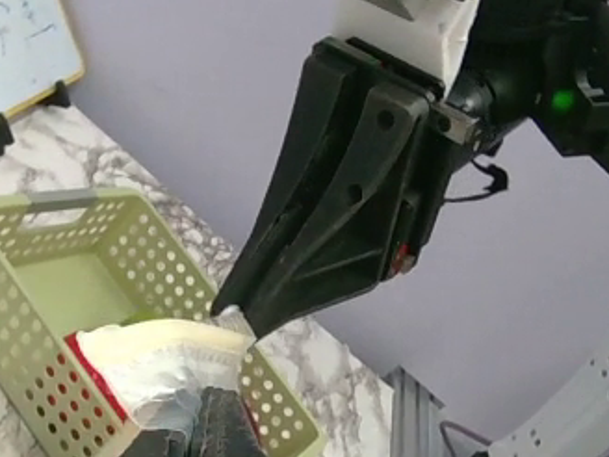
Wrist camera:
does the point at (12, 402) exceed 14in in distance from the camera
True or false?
True

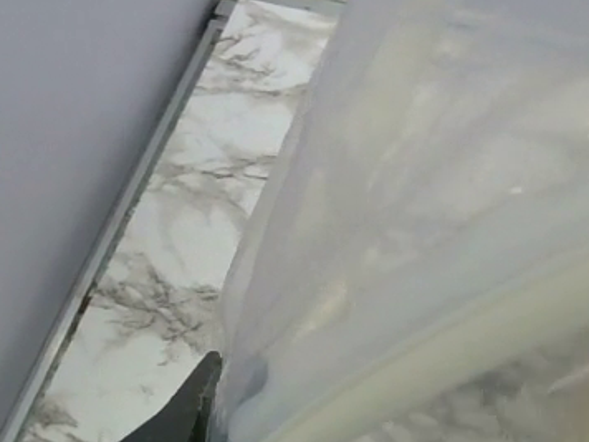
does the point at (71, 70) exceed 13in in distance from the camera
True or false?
True

